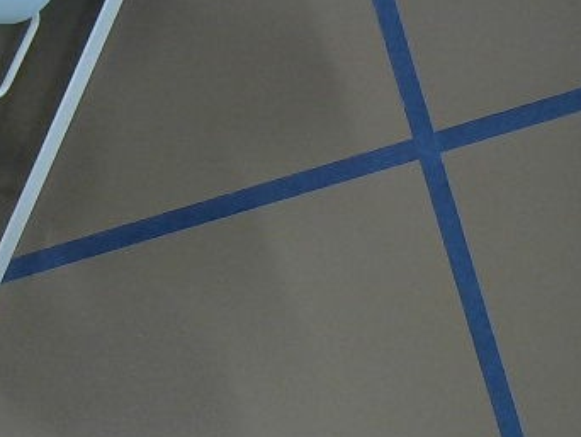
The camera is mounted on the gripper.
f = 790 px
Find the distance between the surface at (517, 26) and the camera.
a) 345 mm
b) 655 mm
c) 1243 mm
a
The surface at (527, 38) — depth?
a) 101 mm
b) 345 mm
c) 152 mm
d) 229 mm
b
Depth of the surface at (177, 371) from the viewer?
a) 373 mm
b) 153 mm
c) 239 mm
a
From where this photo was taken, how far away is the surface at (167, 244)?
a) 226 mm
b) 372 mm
b
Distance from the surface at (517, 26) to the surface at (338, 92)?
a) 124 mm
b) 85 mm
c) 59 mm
b
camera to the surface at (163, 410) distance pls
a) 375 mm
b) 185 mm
a
